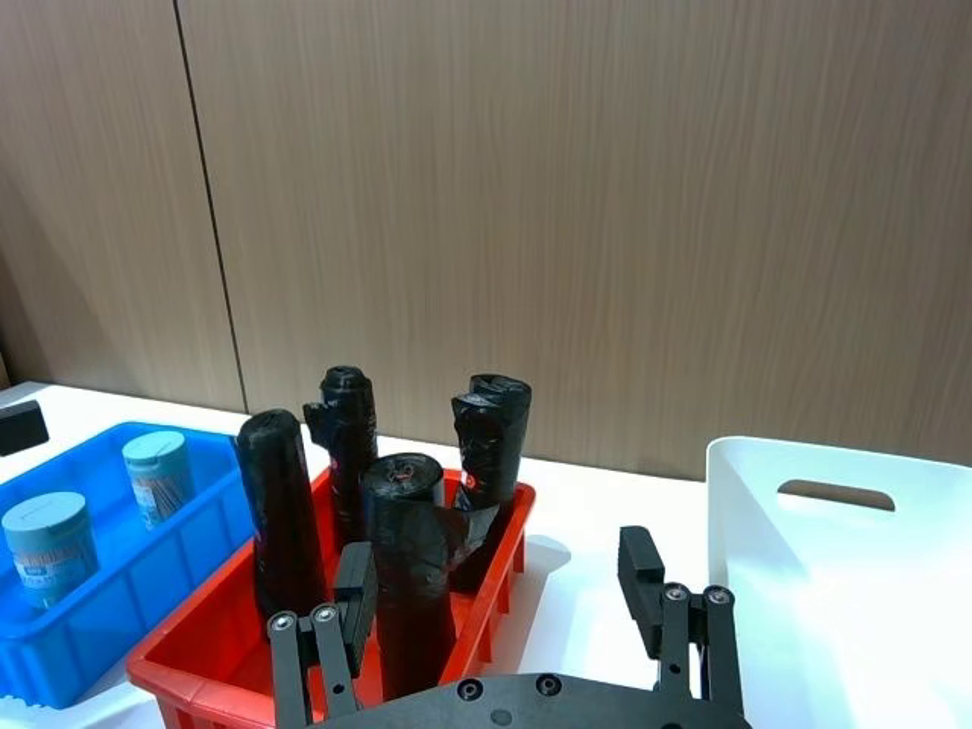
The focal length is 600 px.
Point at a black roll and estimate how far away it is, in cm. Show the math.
Pixel: (289, 573)
Edges: (253, 517), (313, 509)
Size in the image = sqrt((313 - 253)^2 + (517 - 509)^2) = 61 px
Real size: about 3.7 cm
Distance = focal length * real size / size in the image = 600 * 3.7 / 61 = 36.4 cm
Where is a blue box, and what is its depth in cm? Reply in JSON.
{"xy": [55, 652], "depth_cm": 35.4}
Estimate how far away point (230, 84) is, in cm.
61.5
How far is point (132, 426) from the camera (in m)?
0.576
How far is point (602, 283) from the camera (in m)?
0.569
